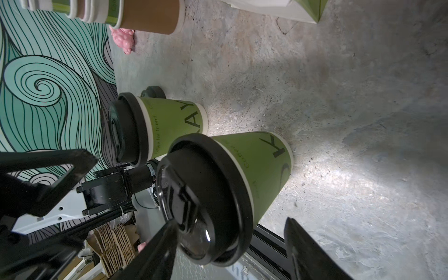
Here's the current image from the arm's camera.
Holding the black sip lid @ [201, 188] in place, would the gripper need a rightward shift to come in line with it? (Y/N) N
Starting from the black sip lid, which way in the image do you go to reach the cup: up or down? up
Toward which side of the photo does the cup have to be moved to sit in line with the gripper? right
